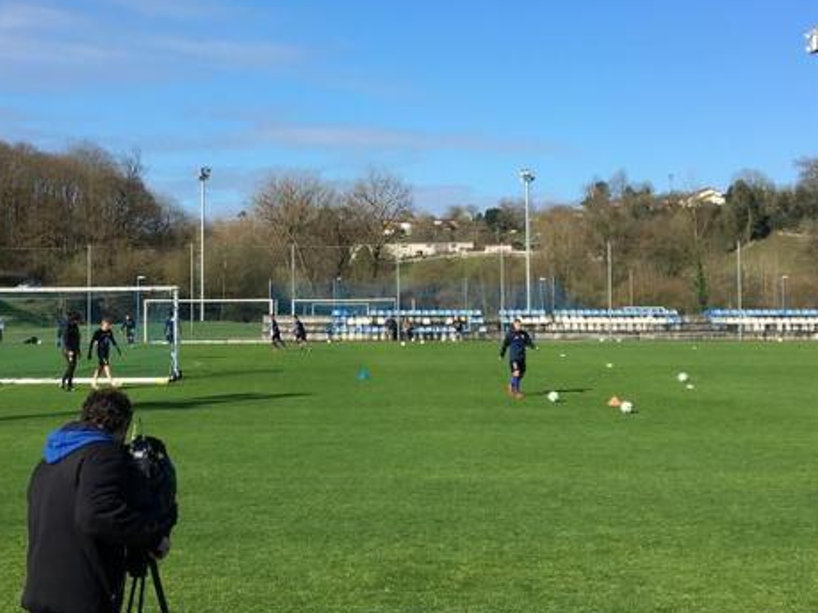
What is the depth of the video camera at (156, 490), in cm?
420.3
